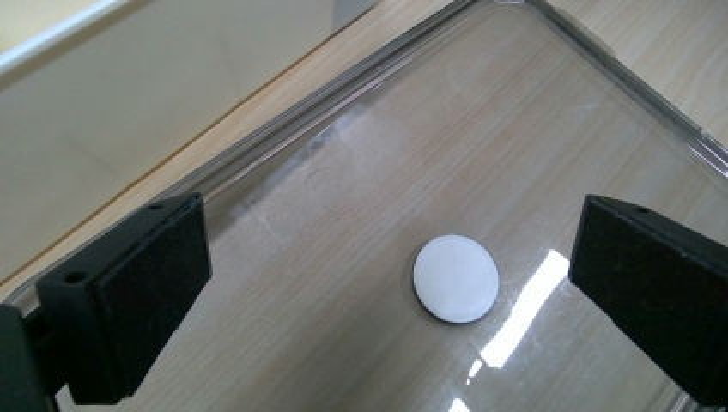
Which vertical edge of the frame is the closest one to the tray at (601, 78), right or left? right
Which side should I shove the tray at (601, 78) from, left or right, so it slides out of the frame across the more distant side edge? right
